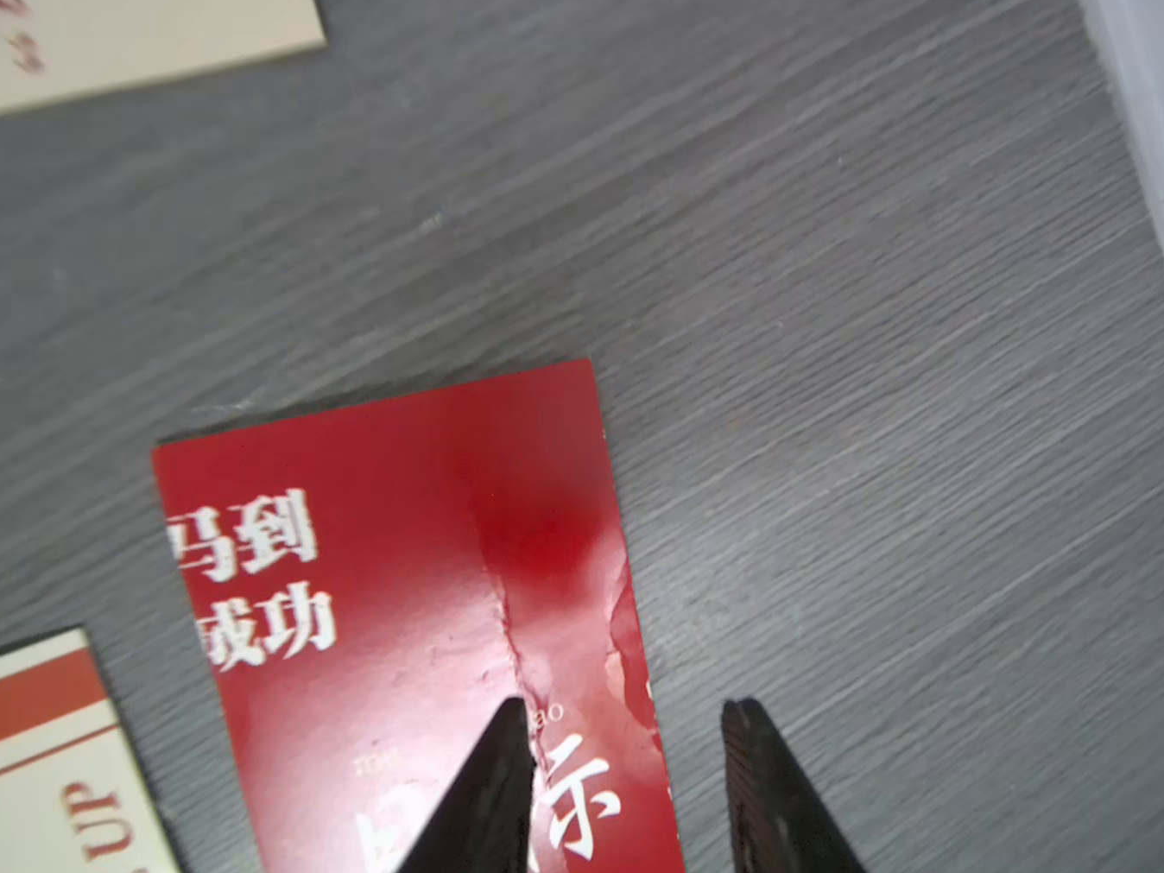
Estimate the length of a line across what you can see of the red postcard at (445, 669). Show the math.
Actual size ≈ 9.6 cm
Opposite edges: (225, 712), (639, 632)
Size in the image = √((639 − 225)² + (712 − 632)²) = 422 px
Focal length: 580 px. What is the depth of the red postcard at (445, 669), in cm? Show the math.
Depth = focal length × actual size / size in the image = 580 × 9.6 / 422 = 13.2 cm
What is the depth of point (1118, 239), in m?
0.165
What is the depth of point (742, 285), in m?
0.145
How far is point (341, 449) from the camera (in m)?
0.132
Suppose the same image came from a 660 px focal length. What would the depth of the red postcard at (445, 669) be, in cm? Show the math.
Depth = focal length × actual size / size in the image = 660 × 9.6 / 422 = 15.0 cm
